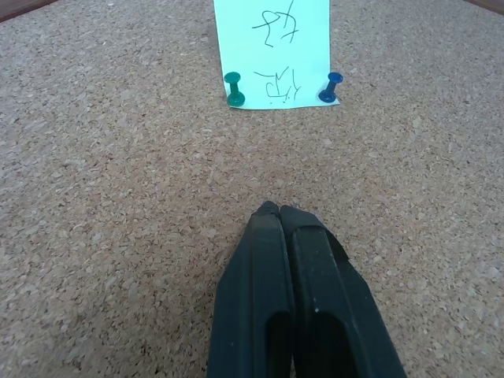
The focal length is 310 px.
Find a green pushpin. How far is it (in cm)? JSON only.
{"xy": [235, 98], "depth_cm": 13.4}
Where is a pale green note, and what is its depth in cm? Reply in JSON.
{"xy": [273, 41], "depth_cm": 14.0}
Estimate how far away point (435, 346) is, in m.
0.091
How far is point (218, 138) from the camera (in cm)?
12.5
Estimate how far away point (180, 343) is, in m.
0.085
